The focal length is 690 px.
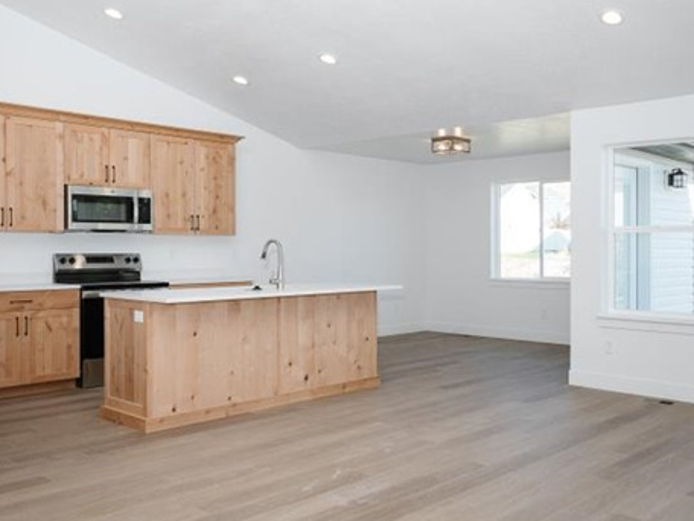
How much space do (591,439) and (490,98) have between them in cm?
331

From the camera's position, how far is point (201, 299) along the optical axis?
5359mm

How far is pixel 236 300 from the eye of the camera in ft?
18.8

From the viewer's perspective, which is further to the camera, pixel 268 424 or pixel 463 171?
pixel 463 171

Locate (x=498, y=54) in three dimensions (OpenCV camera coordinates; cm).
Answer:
(123, -165, 546)

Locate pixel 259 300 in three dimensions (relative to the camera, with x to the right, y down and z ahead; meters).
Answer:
(-0.64, 0.33, 5.87)

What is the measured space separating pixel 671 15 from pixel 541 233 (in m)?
5.14

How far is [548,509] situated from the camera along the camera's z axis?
10.6 ft

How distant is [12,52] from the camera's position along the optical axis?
7365 millimetres

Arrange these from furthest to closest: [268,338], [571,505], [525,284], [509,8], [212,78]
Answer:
[525,284] → [212,78] → [268,338] → [509,8] → [571,505]

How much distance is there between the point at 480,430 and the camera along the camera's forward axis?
4766 mm

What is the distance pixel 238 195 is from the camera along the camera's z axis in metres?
8.78

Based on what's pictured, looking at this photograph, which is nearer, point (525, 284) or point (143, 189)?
point (143, 189)

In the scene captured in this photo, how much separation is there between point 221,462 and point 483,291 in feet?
20.1

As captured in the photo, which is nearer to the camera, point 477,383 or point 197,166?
point 477,383

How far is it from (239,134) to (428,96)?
2.87 meters

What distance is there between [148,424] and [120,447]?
0.33m

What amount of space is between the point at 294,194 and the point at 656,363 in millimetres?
5262

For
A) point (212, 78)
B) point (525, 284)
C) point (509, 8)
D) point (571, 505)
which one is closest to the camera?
point (571, 505)

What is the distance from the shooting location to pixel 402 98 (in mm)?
6874

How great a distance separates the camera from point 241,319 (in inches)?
226

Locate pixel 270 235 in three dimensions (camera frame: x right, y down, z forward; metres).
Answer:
(-0.86, -0.31, 9.09)

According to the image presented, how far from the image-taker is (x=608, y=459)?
13.0ft
